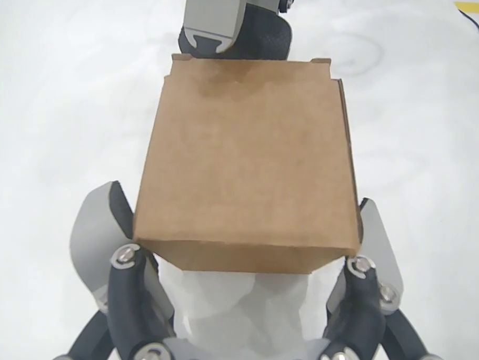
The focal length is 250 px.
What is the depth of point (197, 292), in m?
0.154
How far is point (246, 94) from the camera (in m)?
0.111
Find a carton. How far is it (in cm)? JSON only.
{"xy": [249, 160], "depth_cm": 9.5}
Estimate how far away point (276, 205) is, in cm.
8.6
